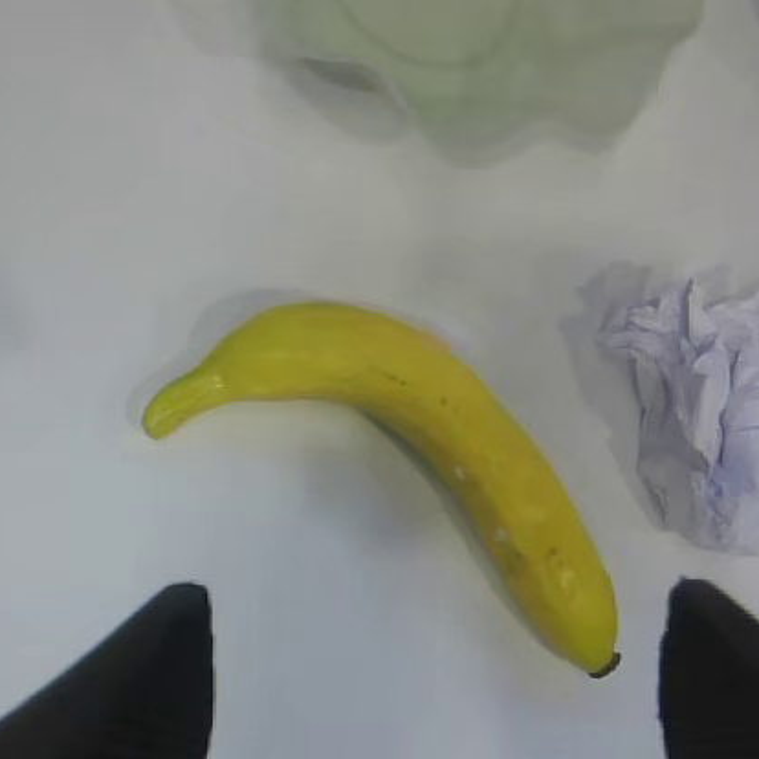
The banana at pixel (440, 448): how far in front of the fingers, along the direction the hand points?
(a) 7.7 inches
(b) 3.9 inches
(c) 2.0 inches
Answer:
(a) 7.7 inches
Left/right offset of the banana at pixel (440, 448) with respect to the end effector (inches)?
Answer:
right by 0.1 inches
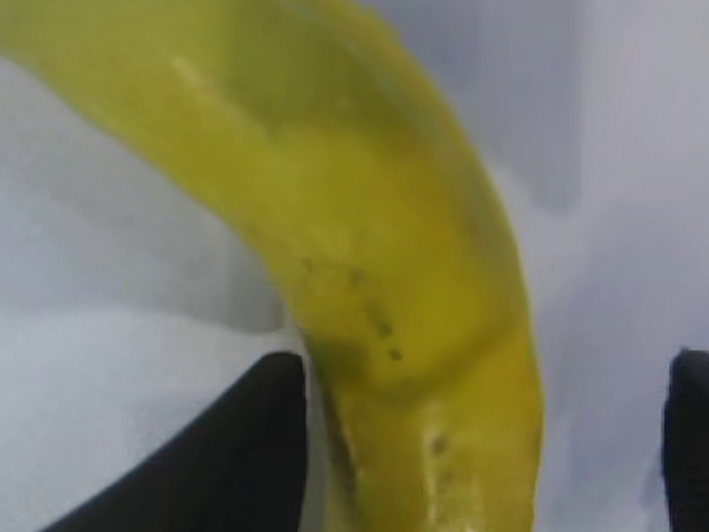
Left/right offset of the banana at pixel (356, 207) with respect to the end effector (inches)?
Answer:
left by 0.7 inches
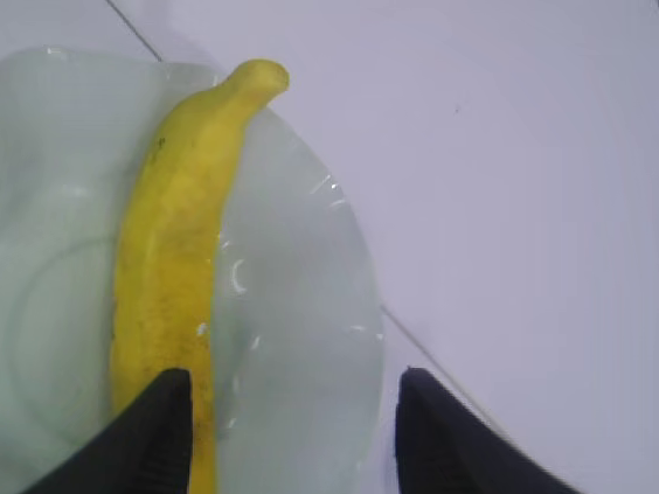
Left/right offset of the banana at pixel (162, 301) with respect to the end effector?
(a) left by 2.0 inches
(b) right by 2.0 inches
Answer:
(a) left by 2.0 inches
